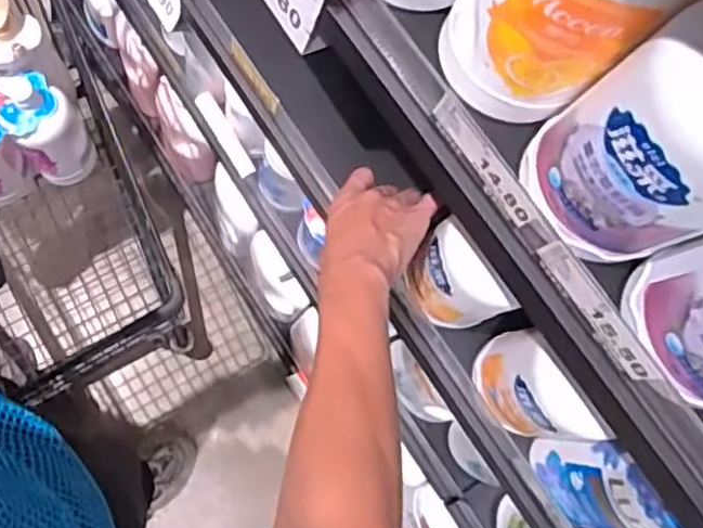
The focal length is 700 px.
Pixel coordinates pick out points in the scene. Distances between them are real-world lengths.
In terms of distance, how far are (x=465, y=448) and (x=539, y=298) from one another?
1.942 feet

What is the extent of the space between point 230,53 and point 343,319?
1.321 ft

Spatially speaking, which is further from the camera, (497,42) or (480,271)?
(480,271)

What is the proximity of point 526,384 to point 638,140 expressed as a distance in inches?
12.87

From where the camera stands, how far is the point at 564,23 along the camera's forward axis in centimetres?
35.7

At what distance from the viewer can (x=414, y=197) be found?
642 millimetres

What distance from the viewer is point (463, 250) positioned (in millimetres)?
624

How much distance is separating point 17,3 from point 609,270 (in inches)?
35.15

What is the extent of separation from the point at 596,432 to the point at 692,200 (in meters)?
0.304

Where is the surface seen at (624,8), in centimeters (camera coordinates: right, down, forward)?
(12.3, -11.9, 33.6)

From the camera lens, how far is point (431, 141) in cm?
46.9

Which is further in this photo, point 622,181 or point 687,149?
point 622,181

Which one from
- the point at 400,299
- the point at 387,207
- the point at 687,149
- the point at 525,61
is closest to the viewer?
the point at 687,149

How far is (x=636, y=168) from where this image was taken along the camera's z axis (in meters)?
0.353

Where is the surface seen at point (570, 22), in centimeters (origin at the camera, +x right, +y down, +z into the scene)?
(10.5, -12.0, 35.6)

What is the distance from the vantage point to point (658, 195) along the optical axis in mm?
354

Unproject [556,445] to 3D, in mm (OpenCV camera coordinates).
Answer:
(182, 163, 706)

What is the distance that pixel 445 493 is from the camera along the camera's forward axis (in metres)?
1.062

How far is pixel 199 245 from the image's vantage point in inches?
60.28

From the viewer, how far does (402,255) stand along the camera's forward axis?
1.941 feet

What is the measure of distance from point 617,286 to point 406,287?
10.72 inches

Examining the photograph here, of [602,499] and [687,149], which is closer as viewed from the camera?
[687,149]

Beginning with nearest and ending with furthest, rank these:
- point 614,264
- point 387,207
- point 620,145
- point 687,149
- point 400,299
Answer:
point 687,149
point 620,145
point 614,264
point 387,207
point 400,299
